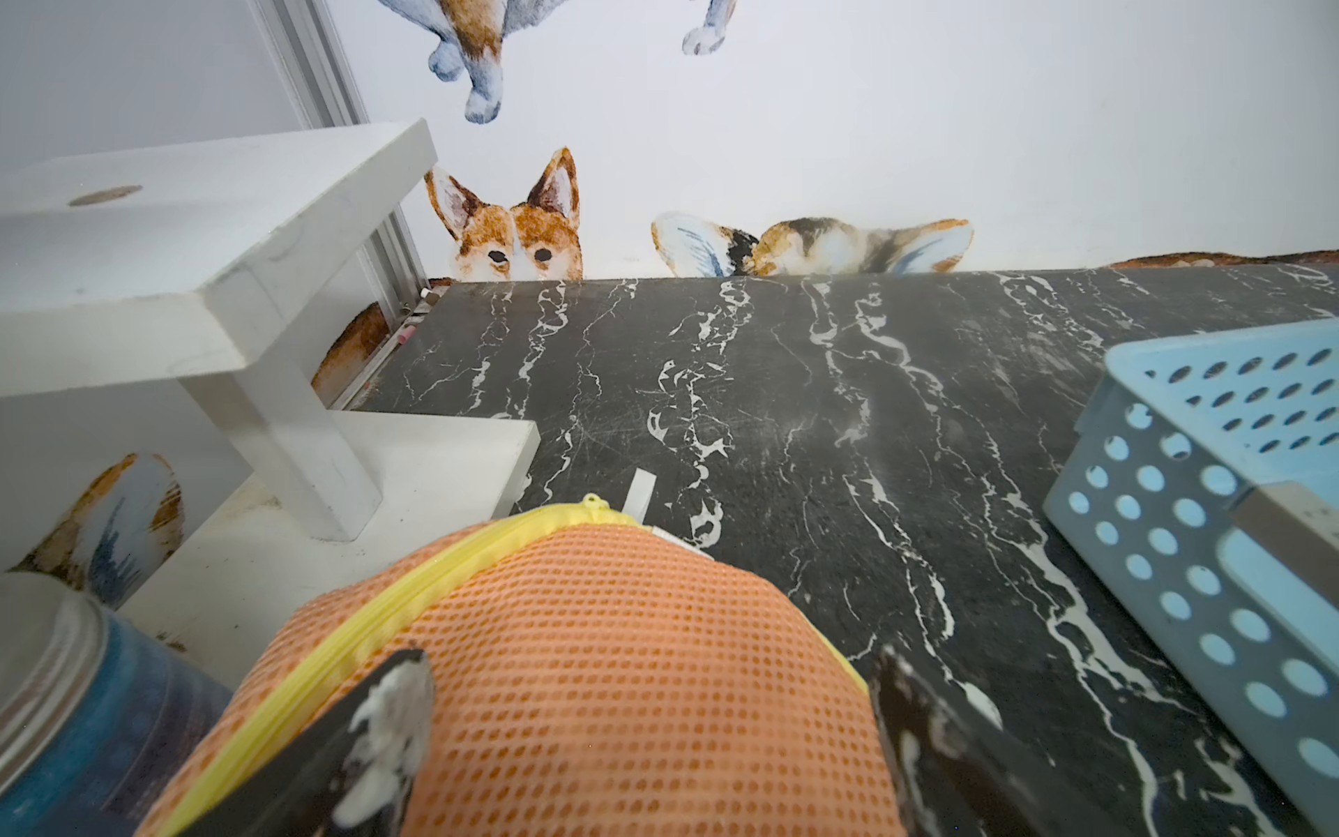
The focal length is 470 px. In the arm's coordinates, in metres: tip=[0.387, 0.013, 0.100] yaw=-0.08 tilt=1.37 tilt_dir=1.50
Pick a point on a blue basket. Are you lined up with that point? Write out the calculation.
Blue basket: at (1201, 469)
Spot straight below the gripper: (668, 811)
Offset right in the image ~ 0.175 m
Offset up in the image ~ 0.063 m
Image right, in the arm's axes = (cos(yaw), sin(yaw)) = (cos(-0.08), sin(-0.08)) = (0.997, -0.080)
Image up, in the arm's axes = (-sin(yaw), cos(yaw)) = (0.080, 0.997)
Move = offset right * image right + offset up * image up = 0.175 * (0.997, -0.080) + 0.063 * (0.080, 0.997) = (0.180, 0.049) m
New position = tip + move = (0.387, 0.013) + (0.180, 0.049) = (0.567, 0.062) m
Length of the move = sqrt(0.180**2 + 0.049**2) = 0.187 m
Lined up (within 0.02 m)? 0.187 >= 0.02, so no
